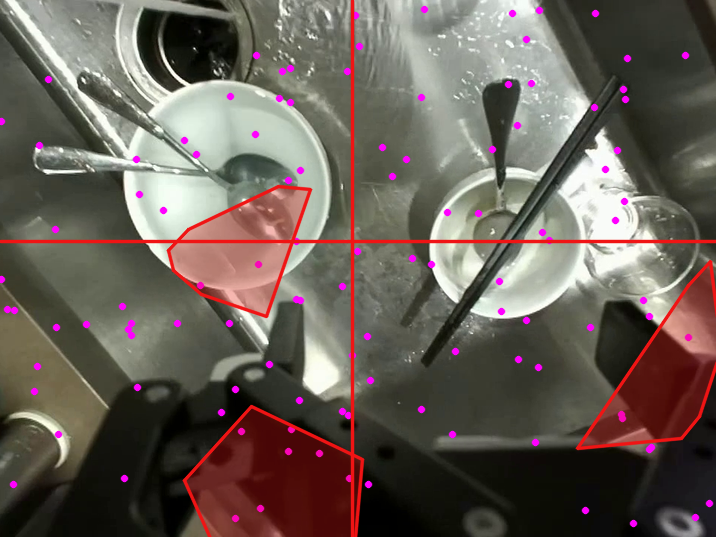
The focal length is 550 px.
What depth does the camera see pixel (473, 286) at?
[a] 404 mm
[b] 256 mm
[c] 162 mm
a
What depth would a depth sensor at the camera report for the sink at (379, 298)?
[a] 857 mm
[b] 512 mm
b
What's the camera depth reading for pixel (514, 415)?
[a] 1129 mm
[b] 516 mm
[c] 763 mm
b
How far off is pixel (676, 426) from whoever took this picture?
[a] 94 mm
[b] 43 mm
a
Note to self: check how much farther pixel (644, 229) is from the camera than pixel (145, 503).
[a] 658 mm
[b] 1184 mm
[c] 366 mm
c
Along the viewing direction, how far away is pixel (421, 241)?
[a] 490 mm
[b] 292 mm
a
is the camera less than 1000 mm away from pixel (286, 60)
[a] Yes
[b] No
a
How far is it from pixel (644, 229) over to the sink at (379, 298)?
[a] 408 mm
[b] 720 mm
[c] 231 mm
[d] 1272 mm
c
